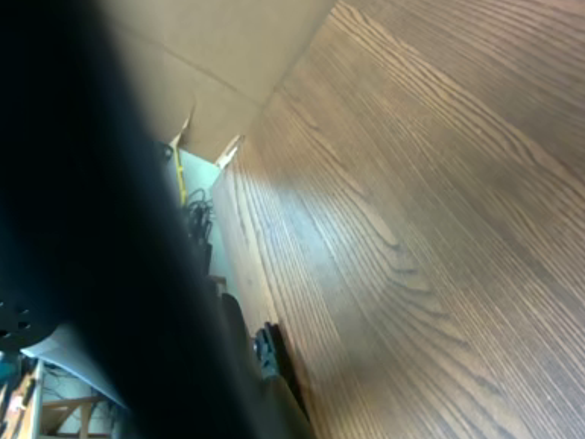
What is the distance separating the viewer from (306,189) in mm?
703

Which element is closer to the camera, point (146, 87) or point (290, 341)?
point (290, 341)

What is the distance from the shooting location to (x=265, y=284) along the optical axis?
700 millimetres

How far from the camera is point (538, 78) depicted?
1.554ft

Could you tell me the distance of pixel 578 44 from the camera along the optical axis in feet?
1.492

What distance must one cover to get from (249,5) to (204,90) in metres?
0.160

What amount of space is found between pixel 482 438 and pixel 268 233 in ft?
1.365

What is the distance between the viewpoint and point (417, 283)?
50.0 cm

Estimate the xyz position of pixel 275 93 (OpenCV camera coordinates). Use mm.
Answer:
(-31, -224, 876)

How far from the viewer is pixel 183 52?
80.2cm

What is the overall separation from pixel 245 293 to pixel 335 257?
0.613ft

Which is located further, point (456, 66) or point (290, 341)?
point (290, 341)

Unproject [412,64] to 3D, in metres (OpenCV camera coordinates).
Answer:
(0.147, -0.191, 0.618)

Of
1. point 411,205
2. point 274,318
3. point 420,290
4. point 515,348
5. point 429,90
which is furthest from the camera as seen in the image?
point 274,318

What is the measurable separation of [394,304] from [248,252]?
305 mm

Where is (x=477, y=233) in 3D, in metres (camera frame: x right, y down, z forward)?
(0.170, 0.013, 0.466)

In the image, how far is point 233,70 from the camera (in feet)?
2.761

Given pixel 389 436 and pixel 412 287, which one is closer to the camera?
pixel 389 436

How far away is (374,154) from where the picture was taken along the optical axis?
0.615 m

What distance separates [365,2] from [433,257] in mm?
447

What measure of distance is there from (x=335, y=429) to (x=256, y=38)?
2.006 feet

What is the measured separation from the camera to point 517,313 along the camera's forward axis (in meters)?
0.412

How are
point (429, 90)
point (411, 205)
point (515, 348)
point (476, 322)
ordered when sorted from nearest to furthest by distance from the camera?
point (515, 348) < point (476, 322) < point (411, 205) < point (429, 90)
